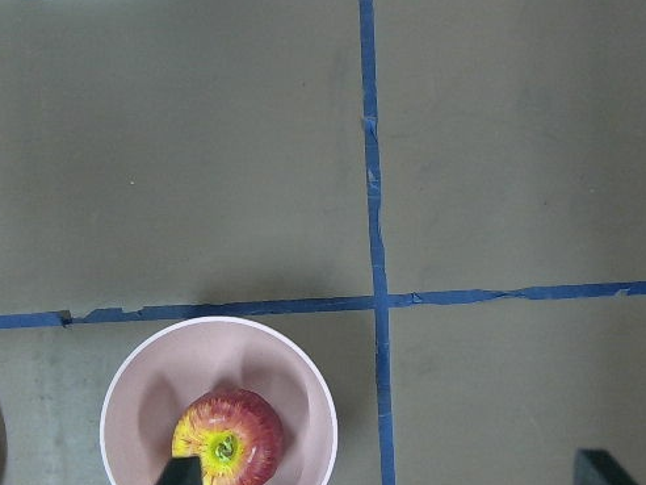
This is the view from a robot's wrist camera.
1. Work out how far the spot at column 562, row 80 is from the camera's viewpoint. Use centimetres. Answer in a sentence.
Seen from the camera, the spot at column 562, row 80 lies at a depth of 43.3 centimetres.
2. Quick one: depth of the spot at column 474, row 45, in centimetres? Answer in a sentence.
The spot at column 474, row 45 appears at a camera distance of 43.4 centimetres.
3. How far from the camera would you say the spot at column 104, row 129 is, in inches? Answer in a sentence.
Along the camera's viewing axis, the spot at column 104, row 129 is 17.5 inches out.
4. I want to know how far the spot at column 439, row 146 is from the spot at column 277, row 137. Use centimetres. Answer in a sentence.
The 3D distance between the spot at column 439, row 146 and the spot at column 277, row 137 comes to 11.7 centimetres.
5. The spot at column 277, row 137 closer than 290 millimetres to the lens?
no
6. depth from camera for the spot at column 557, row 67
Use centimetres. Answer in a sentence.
From the viewpoint of this photo, the spot at column 557, row 67 is 43.2 centimetres away.
